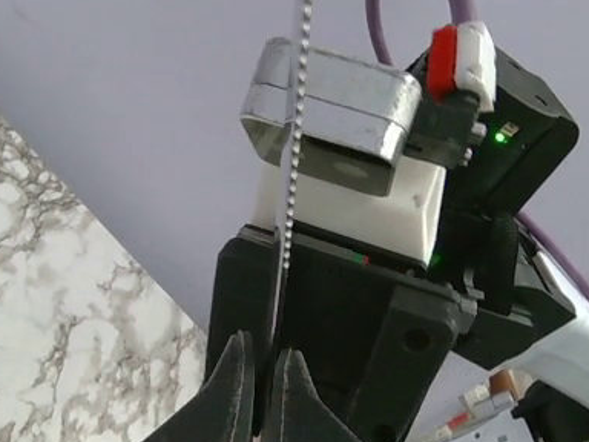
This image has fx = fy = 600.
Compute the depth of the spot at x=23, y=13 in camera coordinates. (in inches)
about 25.7 in
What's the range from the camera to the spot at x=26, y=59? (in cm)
about 67.2 cm
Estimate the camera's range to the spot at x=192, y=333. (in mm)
about 763 mm
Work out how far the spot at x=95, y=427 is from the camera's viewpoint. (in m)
about 0.540 m
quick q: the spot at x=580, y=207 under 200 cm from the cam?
yes
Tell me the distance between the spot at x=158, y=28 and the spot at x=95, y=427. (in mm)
about 410 mm
